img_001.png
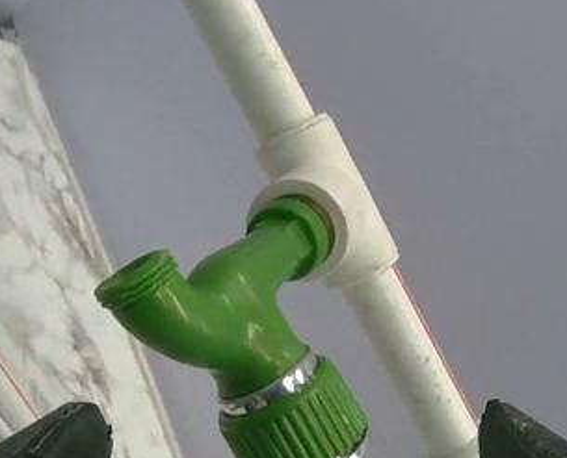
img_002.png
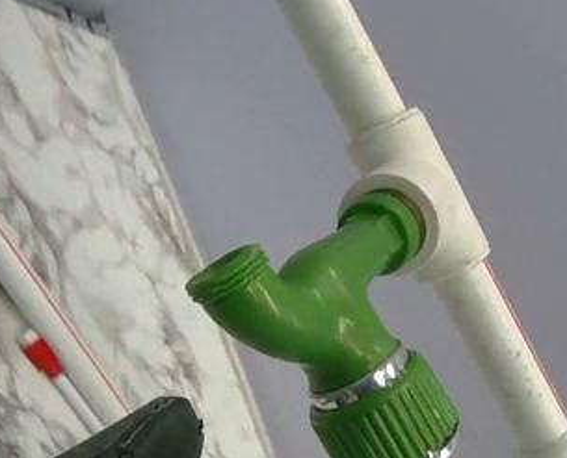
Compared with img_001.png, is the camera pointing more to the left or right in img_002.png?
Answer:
left
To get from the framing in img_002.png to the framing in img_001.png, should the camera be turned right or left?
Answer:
right
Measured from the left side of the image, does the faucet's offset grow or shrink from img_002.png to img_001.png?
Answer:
shrink
